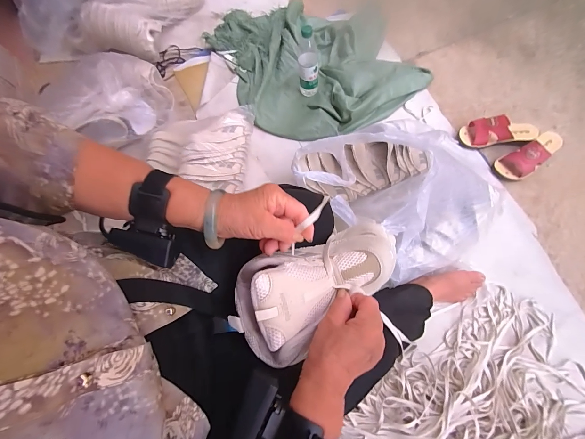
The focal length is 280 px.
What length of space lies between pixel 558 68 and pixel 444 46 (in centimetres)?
39.8

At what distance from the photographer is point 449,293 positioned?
0.69m

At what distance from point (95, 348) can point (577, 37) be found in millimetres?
1657

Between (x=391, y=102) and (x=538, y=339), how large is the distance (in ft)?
2.56

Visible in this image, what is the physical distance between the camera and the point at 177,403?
25.5 centimetres

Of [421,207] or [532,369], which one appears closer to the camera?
[421,207]

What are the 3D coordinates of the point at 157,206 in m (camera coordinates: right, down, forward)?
(-0.136, -0.013, 0.279)

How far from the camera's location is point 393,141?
51.3cm

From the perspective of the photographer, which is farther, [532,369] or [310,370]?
[532,369]

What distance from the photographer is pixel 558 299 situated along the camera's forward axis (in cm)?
72.2

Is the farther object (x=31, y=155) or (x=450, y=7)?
(x=450, y=7)

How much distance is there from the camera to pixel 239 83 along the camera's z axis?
3.307 feet

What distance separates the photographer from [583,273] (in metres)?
0.74

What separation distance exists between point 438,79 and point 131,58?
101.0 cm

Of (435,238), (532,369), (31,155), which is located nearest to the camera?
(31,155)

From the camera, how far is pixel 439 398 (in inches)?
24.65

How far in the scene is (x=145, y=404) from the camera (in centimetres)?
19.4

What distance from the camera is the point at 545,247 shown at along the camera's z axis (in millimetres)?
772

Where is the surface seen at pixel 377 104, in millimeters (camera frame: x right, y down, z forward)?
(277, -373, 896)

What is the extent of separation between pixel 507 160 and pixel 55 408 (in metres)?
1.07

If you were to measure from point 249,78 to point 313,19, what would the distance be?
0.37 meters

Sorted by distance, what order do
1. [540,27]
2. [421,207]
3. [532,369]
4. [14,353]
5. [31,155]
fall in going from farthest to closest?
1. [540,27]
2. [532,369]
3. [421,207]
4. [31,155]
5. [14,353]

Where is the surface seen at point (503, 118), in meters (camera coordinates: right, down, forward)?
(0.641, -0.307, 0.840)
